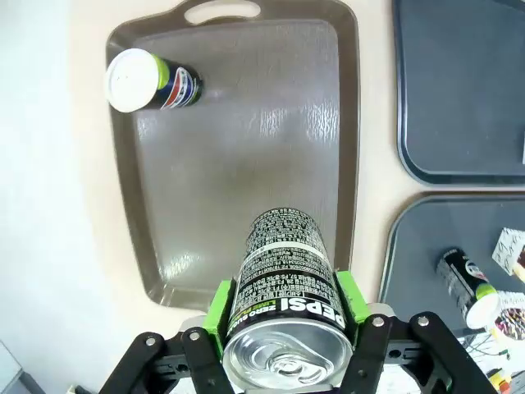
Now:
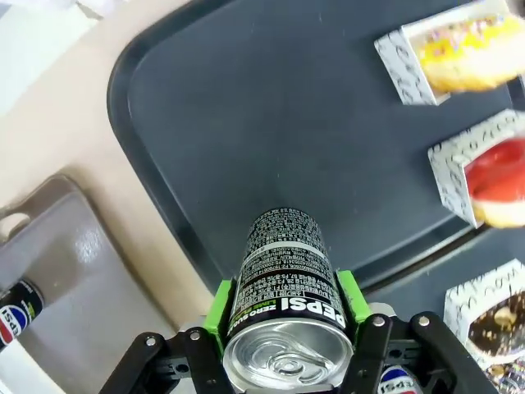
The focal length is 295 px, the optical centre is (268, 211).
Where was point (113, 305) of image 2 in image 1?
[292, 126]
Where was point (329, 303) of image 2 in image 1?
on the gripper
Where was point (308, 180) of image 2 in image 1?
[476, 107]
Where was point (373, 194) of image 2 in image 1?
[499, 136]
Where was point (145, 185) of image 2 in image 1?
[393, 50]
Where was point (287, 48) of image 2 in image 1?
[491, 37]
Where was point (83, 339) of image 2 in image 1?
[216, 153]
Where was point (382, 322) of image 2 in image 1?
on the gripper
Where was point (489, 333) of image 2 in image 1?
out of view
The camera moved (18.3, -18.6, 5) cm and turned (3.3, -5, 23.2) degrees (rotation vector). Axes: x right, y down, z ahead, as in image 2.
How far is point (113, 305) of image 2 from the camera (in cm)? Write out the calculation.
Same point in image 1: (292, 126)
Lens distortion: too large to triangulate
Depth ≈ 27.5 cm
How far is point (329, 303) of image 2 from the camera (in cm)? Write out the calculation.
Same point in image 1: it moves with the camera, so can't triangulate
Depth ≈ 10.5 cm
